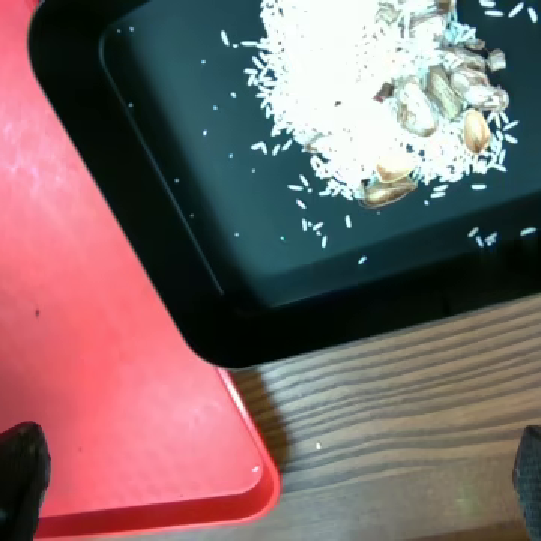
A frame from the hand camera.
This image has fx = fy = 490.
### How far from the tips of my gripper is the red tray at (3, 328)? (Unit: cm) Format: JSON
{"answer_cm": 30}

